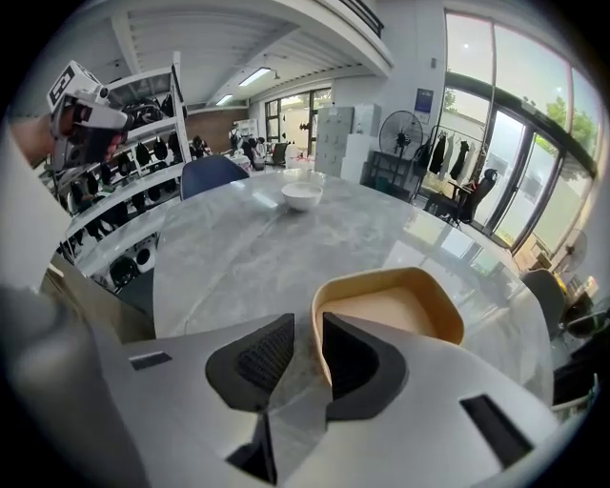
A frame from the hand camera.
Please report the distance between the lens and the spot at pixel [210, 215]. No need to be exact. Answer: 0.3 m.
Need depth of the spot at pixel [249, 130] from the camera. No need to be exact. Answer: 4.2 m.
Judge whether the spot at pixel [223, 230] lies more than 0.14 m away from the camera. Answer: Yes.
